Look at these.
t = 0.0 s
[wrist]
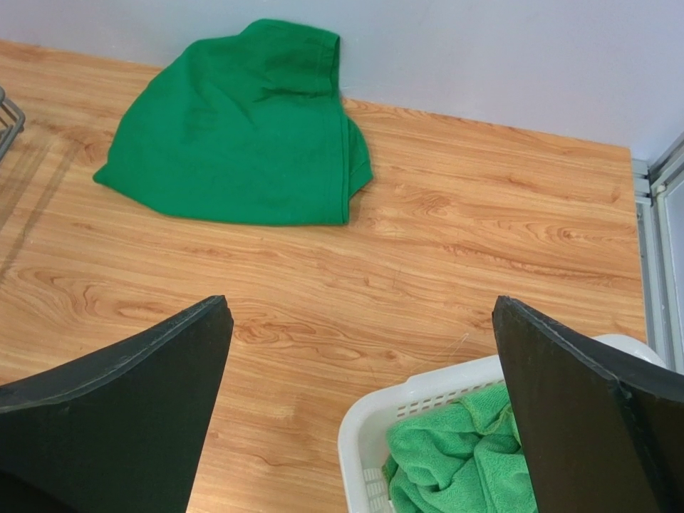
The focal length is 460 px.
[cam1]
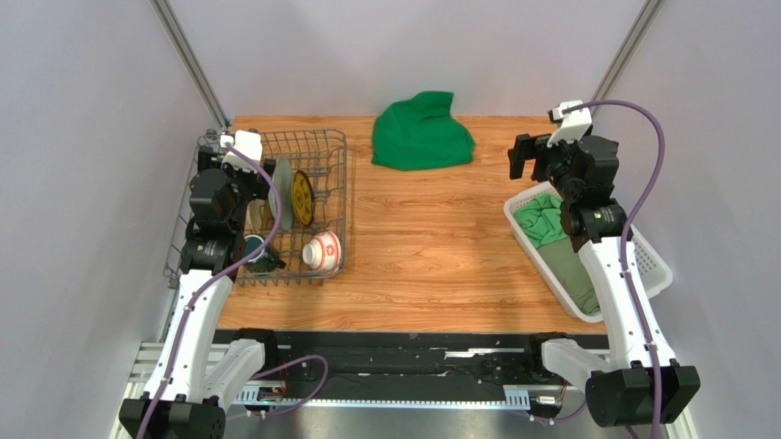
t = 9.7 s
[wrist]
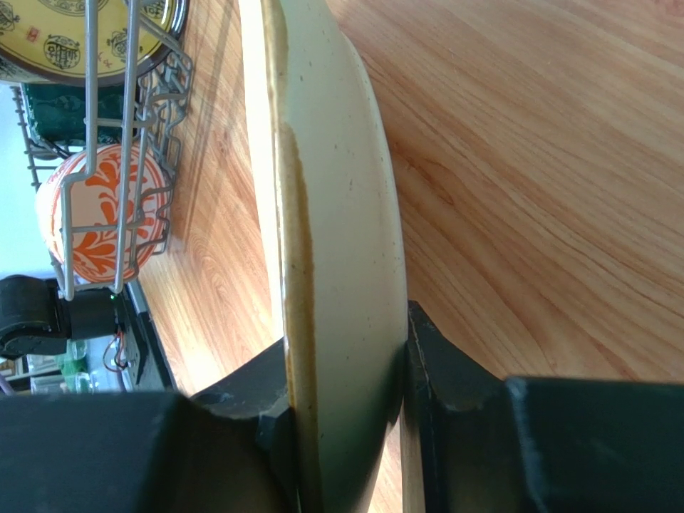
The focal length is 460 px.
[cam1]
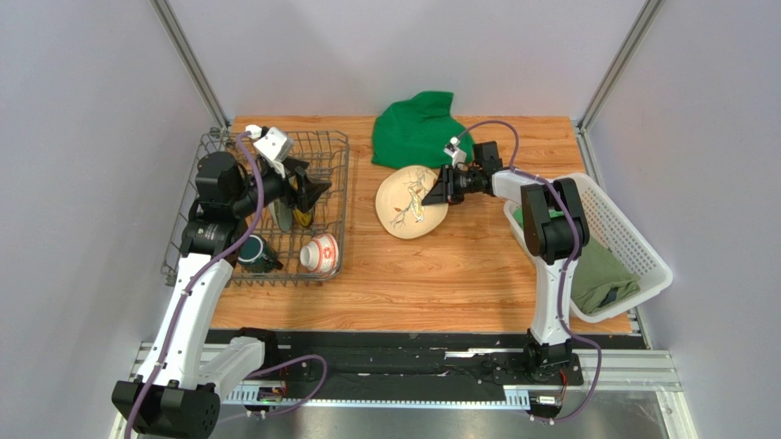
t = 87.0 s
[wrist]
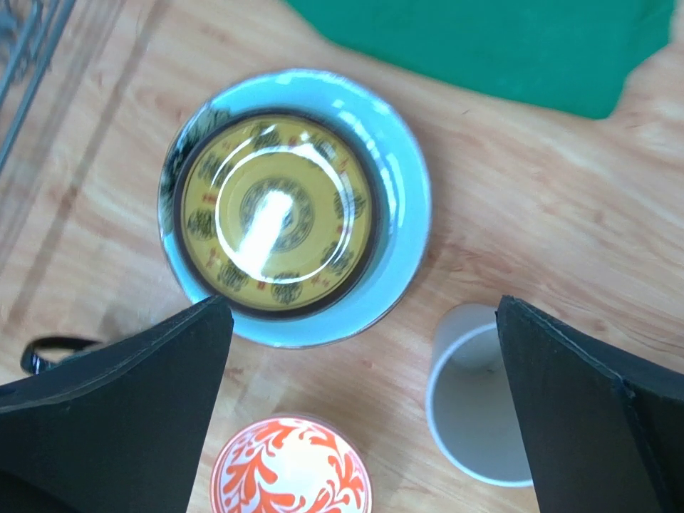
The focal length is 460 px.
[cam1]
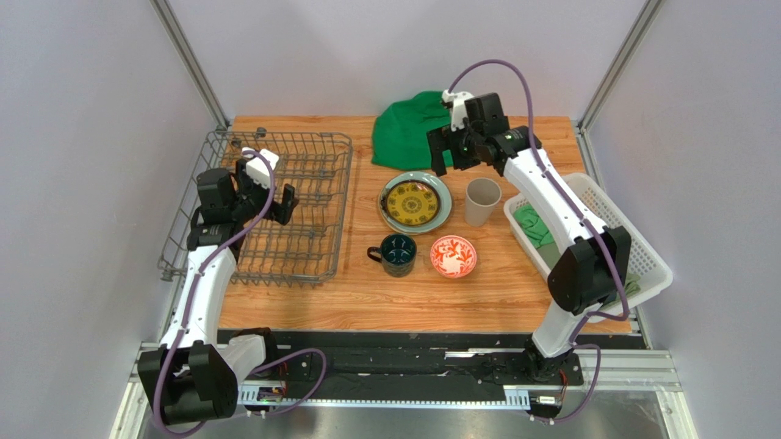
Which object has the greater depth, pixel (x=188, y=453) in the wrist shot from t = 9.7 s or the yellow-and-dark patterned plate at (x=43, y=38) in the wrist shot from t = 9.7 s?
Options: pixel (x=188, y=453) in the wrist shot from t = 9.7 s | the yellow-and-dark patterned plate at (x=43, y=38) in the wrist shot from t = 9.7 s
the yellow-and-dark patterned plate at (x=43, y=38) in the wrist shot from t = 9.7 s
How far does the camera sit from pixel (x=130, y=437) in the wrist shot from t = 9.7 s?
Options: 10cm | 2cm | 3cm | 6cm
3cm
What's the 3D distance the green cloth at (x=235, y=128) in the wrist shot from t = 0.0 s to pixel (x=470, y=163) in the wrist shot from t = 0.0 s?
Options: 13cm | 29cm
29cm
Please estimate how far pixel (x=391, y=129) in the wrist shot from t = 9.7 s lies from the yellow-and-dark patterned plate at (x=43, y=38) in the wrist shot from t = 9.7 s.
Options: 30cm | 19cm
30cm
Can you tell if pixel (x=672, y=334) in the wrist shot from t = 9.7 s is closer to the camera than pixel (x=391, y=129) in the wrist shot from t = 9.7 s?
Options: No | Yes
Yes
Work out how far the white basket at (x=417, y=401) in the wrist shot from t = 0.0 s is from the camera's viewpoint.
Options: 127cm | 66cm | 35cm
35cm
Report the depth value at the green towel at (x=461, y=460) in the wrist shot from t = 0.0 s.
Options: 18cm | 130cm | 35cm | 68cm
35cm
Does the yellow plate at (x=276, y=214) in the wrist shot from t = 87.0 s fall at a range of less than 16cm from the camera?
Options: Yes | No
No
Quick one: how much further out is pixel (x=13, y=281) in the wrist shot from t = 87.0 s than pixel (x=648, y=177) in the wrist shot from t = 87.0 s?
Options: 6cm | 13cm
6cm
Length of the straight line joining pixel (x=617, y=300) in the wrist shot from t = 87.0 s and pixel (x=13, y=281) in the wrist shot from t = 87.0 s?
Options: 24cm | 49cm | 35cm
49cm
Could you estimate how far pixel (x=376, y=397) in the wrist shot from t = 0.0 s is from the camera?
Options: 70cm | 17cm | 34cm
34cm
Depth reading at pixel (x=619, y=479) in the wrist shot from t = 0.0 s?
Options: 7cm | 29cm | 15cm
7cm
